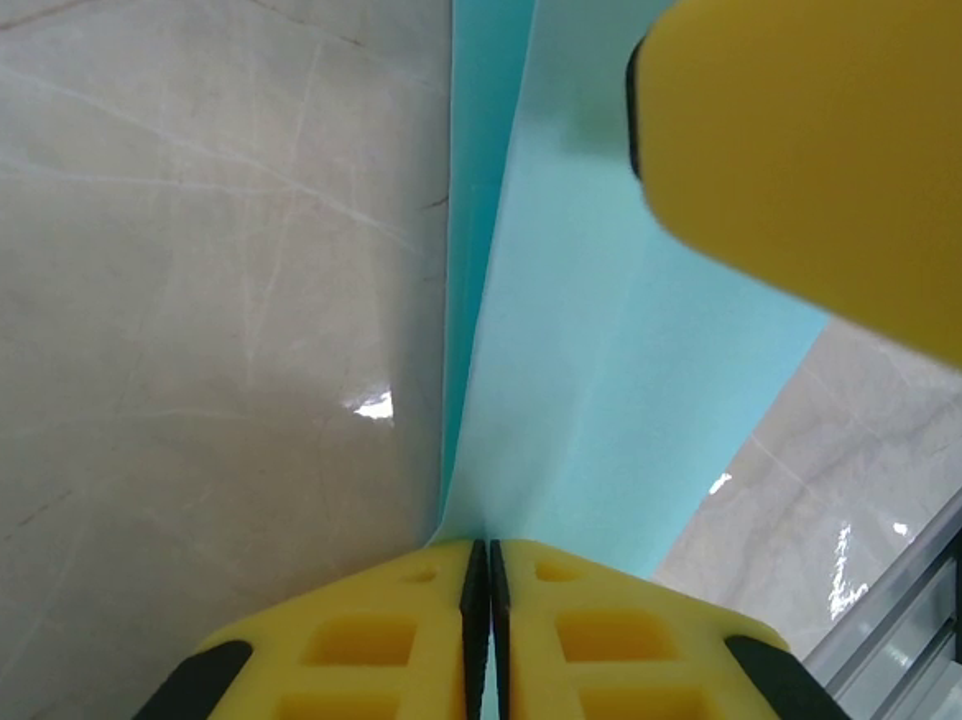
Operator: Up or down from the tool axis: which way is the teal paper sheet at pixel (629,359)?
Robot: Shift up.
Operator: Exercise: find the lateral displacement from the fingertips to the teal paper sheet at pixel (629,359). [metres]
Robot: Maybe 0.023 m to the right.
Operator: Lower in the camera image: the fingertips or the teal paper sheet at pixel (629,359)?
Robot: The fingertips are lower in the camera image.
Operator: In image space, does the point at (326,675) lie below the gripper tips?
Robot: Yes.
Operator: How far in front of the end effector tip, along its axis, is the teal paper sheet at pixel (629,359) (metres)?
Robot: Around 0.023 m forward.
